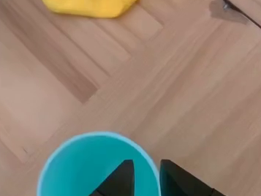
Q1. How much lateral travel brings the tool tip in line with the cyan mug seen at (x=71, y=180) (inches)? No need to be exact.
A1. 2 inches left.

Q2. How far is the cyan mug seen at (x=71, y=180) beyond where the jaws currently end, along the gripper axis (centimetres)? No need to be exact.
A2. Approximately 8 centimetres.

